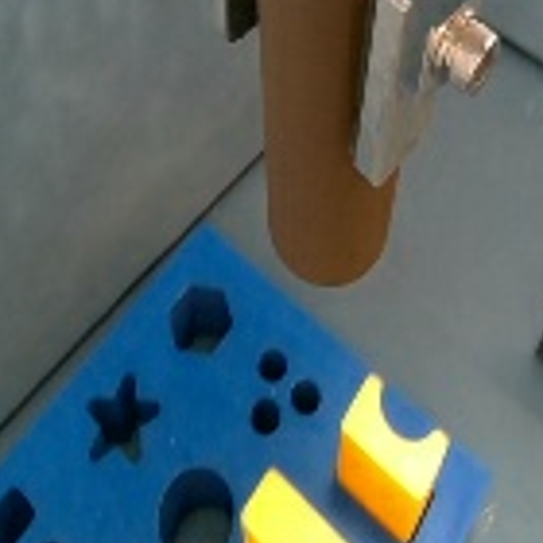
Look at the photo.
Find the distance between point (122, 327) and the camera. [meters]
0.407 m.
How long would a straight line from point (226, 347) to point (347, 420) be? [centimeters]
10.6 cm.
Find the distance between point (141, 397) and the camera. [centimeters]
38.4 cm.
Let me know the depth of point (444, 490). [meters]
0.355 m.
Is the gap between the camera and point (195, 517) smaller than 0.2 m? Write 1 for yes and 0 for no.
0
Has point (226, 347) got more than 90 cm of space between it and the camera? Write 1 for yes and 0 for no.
0
